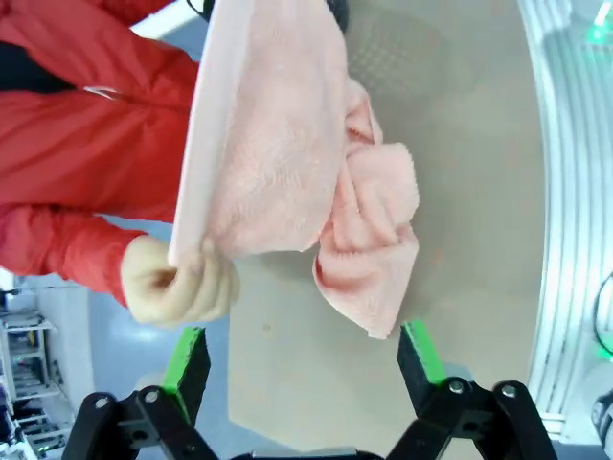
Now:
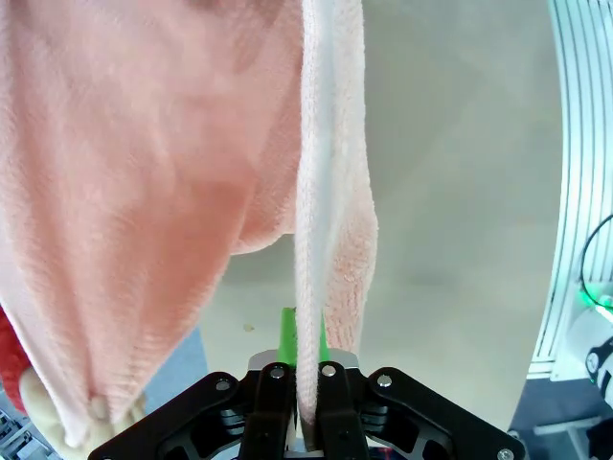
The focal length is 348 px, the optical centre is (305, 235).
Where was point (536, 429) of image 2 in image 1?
out of view
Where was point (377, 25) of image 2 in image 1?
[388, 85]
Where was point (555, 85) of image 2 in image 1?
[535, 121]
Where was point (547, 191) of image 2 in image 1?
[530, 216]
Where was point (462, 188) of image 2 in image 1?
[448, 213]
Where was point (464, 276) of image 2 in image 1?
[449, 295]
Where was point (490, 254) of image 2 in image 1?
[474, 275]
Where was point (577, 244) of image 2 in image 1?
[589, 292]
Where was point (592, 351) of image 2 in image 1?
[598, 400]
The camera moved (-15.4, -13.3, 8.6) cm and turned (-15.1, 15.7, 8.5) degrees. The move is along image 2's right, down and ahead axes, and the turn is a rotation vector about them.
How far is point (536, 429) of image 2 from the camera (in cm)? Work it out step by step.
In image 1: out of view, so can't triangulate
Estimated depth ≈ 146.8 cm
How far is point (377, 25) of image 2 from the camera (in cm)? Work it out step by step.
In image 1: (388, 85)
Lens distortion: too large to triangulate
Estimated depth ≈ 41.9 cm
